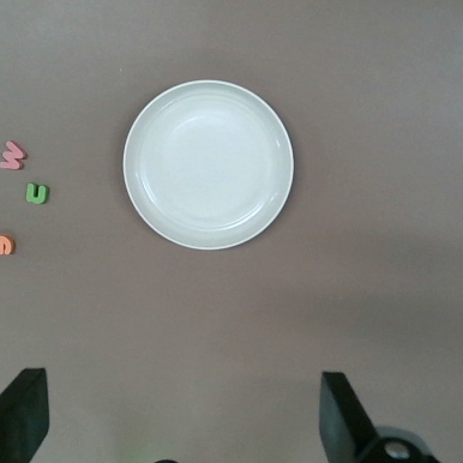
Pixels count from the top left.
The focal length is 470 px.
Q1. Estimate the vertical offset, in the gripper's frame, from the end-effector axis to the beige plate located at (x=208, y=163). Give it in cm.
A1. up by 7.2 cm

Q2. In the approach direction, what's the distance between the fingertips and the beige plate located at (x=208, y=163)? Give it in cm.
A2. 40.7 cm

